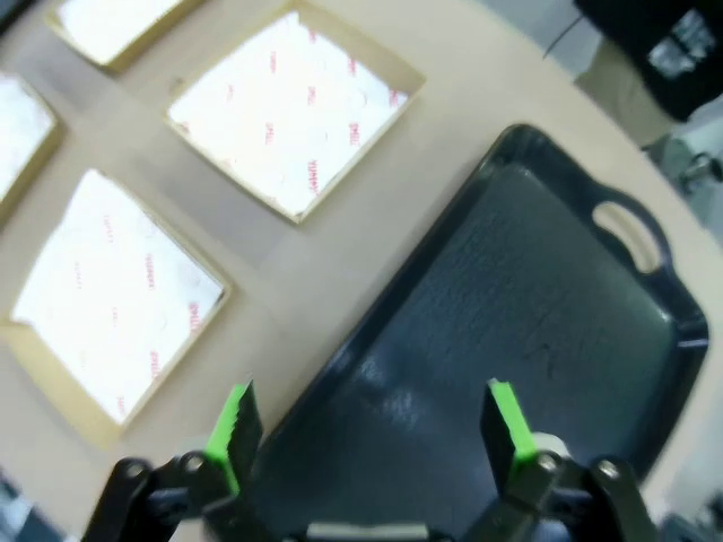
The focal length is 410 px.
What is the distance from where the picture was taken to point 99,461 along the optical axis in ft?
0.78

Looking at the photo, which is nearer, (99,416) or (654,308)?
(99,416)

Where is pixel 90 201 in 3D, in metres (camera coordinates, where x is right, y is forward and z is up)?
(-0.182, 0.229, 0.054)

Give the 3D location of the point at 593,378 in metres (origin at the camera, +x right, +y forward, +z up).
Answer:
(0.186, 0.288, -0.079)

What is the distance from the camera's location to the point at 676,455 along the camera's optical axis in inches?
11.83

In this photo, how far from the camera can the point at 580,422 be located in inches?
11.12

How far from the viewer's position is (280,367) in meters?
0.26

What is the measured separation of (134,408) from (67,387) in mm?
55

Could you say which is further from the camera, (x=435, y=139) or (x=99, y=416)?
(x=435, y=139)

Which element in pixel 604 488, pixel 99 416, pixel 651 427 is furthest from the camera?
pixel 651 427

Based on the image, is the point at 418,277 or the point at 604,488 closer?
the point at 604,488

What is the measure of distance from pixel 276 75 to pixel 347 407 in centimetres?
25.0

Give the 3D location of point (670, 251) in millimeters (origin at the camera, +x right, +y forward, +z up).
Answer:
(265, 282, 26)

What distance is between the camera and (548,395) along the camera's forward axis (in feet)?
0.92

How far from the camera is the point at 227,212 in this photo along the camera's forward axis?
27.0 centimetres

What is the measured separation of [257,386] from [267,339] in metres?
0.03

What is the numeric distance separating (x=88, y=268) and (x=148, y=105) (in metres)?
0.13

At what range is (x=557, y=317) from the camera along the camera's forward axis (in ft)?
0.95

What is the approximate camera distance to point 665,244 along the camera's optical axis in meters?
0.28

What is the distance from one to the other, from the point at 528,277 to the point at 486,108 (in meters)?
0.14

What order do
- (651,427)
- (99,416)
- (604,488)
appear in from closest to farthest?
1. (604,488)
2. (99,416)
3. (651,427)

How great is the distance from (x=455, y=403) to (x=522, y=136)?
0.669 ft

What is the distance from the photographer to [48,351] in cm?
23.8
